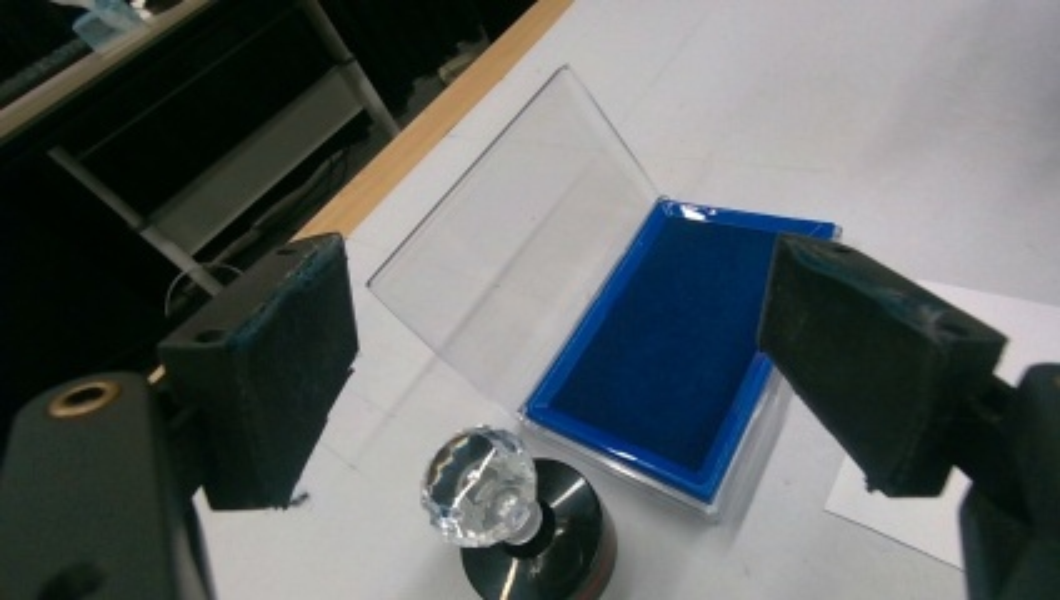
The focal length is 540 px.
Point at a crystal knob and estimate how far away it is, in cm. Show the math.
Location: (481, 478)
Opposite edges: (474, 429), (483, 546)
Size in pixels = √((483 − 474)² + (546 − 429)²) = 117 px
Physical size ≈ 3.2 cm
Distance = focal length × physical size ÷ size in pixels = 540 × 3.2 ÷ 117 = 14.8 cm
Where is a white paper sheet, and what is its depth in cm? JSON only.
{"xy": [918, 521], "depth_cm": 16.6}
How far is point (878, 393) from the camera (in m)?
0.076
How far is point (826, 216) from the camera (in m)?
0.252
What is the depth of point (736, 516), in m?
0.186
